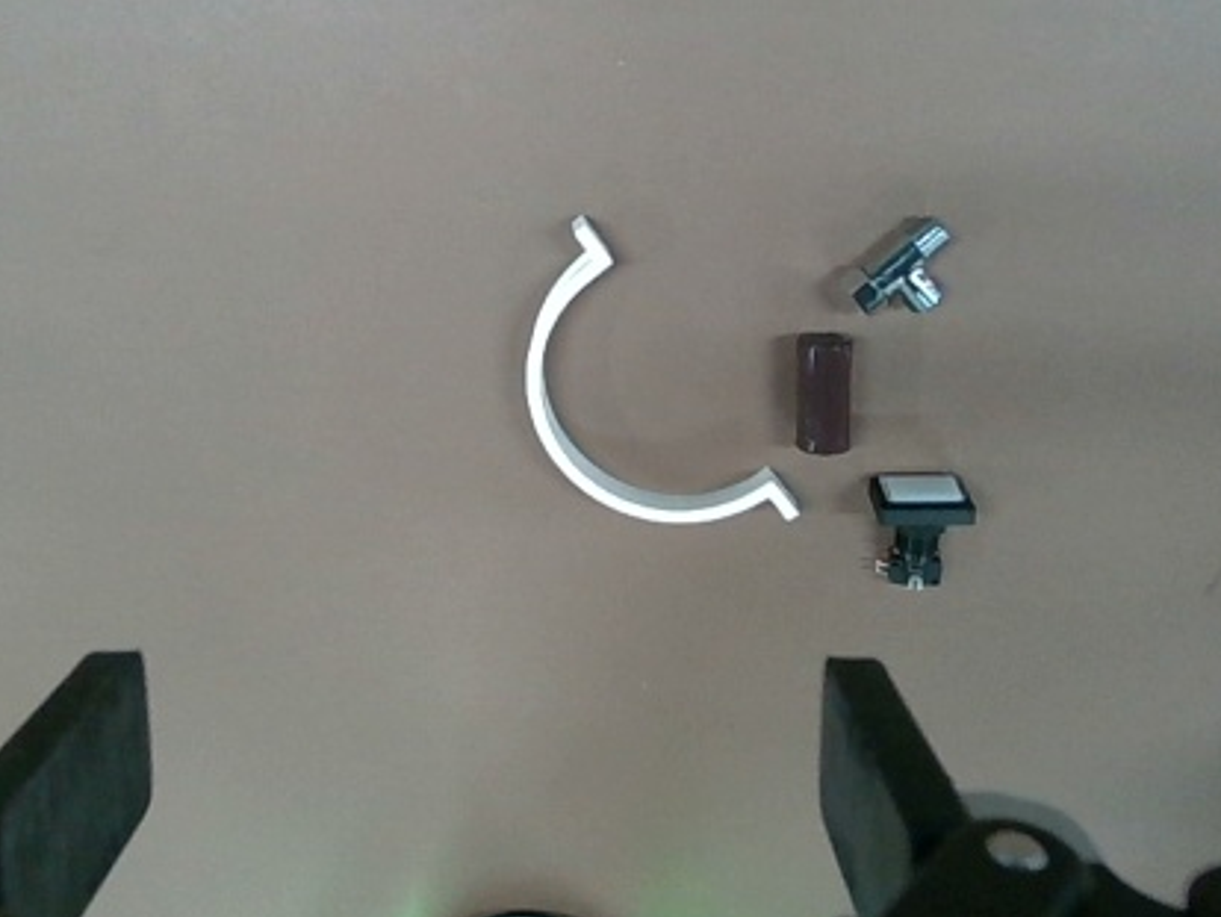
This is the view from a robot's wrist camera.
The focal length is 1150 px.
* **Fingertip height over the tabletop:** 0.47 metres
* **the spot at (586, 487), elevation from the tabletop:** 0.02 metres
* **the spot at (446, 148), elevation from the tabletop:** 0.00 metres
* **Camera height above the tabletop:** 0.61 metres
